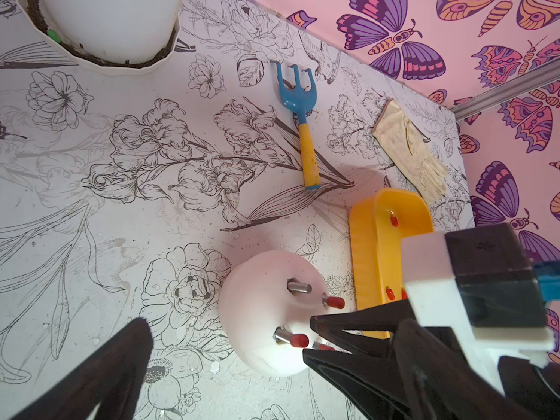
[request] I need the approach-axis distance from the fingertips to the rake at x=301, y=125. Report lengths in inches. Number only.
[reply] 14.1
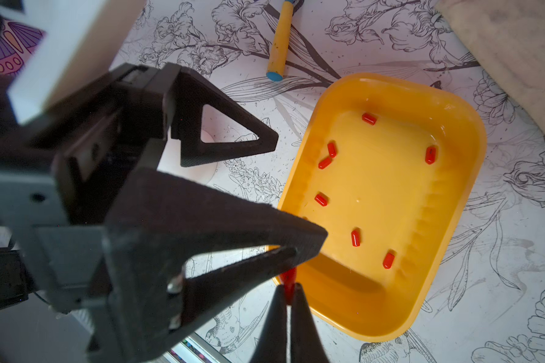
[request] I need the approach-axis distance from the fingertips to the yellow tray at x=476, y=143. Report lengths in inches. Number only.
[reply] 4.8
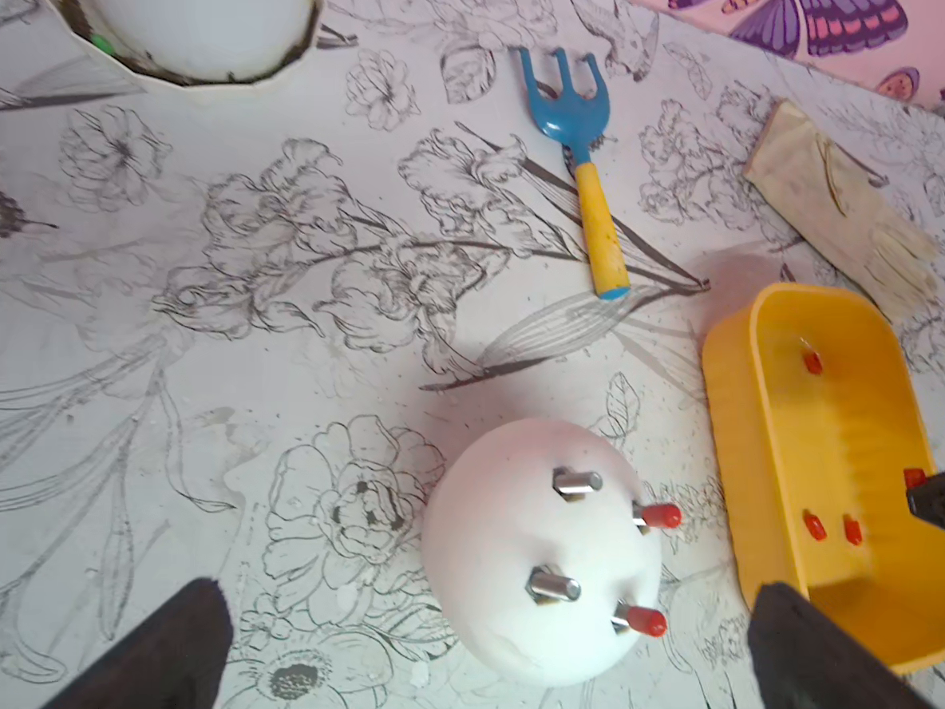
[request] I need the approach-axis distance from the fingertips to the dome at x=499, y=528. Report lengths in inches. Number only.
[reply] 4.4
